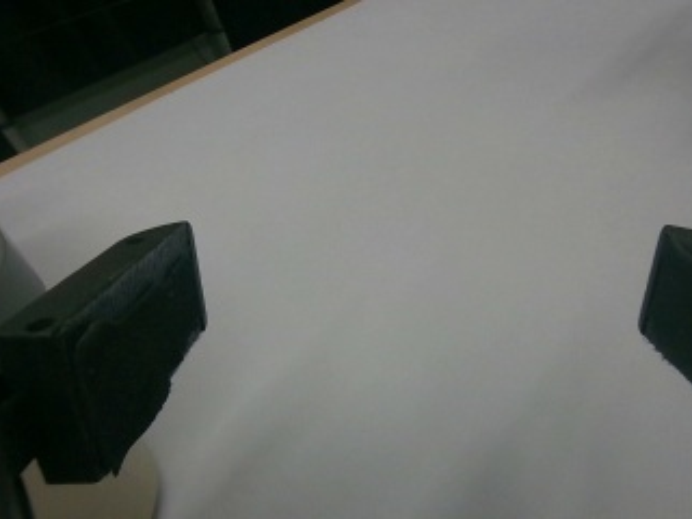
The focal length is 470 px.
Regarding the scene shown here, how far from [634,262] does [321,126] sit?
22.2cm

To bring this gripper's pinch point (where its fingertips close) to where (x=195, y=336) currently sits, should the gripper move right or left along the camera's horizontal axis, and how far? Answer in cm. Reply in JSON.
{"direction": "left", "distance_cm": 4.8}

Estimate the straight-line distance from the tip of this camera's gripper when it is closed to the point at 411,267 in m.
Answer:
0.092

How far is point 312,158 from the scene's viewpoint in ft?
0.968

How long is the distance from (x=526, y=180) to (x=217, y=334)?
0.163m

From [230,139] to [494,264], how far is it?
22.7 centimetres

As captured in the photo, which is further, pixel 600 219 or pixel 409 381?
pixel 600 219

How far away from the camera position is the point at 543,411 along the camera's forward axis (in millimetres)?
140

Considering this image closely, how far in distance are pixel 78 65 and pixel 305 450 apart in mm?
1787

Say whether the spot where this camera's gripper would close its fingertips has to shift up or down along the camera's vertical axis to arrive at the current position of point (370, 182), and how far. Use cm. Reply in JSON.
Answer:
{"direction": "up", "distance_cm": 4.4}

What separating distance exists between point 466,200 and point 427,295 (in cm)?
6.6

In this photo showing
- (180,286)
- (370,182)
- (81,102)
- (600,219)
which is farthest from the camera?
(81,102)

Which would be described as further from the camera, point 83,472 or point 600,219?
point 600,219

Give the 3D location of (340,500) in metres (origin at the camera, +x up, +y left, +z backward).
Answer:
(-0.070, 0.001, -0.136)

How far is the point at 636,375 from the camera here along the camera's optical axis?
0.462ft

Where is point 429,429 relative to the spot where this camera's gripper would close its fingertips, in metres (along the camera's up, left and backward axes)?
(-0.051, -0.007, -0.035)

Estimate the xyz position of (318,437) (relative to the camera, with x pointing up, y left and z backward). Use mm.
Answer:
(-58, 8, -152)

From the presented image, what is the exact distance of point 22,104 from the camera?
58.90 inches

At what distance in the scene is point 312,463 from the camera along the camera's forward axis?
146 mm

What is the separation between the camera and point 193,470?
0.155m

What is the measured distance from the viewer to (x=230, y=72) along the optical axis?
0.462 m

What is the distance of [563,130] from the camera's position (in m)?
0.256

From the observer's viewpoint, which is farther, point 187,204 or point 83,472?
point 187,204

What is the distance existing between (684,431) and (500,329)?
6.2 centimetres

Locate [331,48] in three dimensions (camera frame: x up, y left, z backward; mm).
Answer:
(204, 13, -456)

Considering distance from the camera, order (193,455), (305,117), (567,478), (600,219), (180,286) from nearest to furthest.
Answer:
(180,286), (567,478), (193,455), (600,219), (305,117)

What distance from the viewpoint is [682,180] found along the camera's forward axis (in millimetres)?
203
